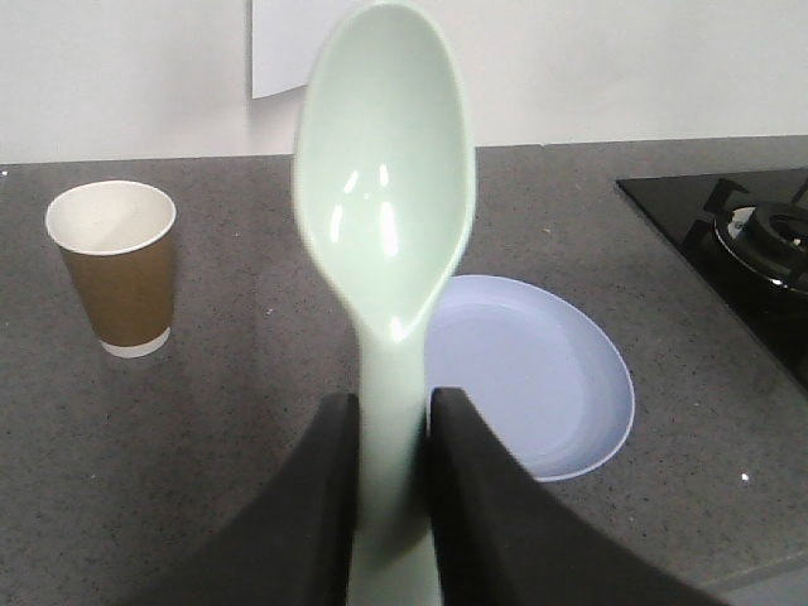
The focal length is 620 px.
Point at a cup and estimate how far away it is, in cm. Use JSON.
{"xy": [110, 226], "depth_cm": 50.5}
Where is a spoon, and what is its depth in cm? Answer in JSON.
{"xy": [385, 179], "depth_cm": 14.0}
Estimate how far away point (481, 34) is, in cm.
75.9
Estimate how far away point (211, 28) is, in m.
0.661
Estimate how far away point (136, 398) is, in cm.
50.2
